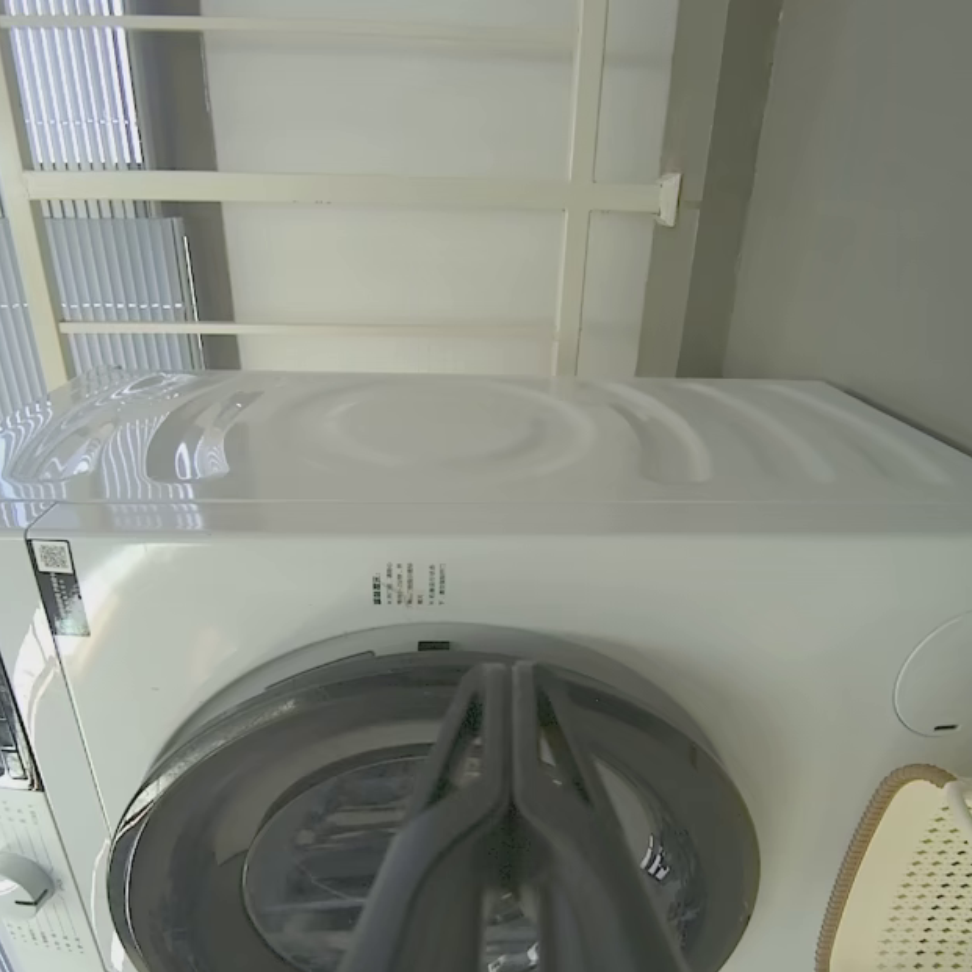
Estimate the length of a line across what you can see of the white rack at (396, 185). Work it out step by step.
Physical size ≈ 93.3 cm
Edges: (3, 194), (679, 179)
Apparent size = √((679 - 3)² + (194 - 179)²) = 676 px
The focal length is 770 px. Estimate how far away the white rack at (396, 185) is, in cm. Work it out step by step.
Distance = focal length × physical size / apparent size = 770 × 93.3 / 676 = 106.3 cm
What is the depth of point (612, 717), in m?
0.469
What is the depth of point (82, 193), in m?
1.019
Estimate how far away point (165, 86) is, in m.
1.062
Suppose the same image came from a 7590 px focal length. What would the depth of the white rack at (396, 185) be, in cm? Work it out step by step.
Distance = focal length × physical size / apparent size = 7590 × 93.3 / 676 = 1047.6 cm
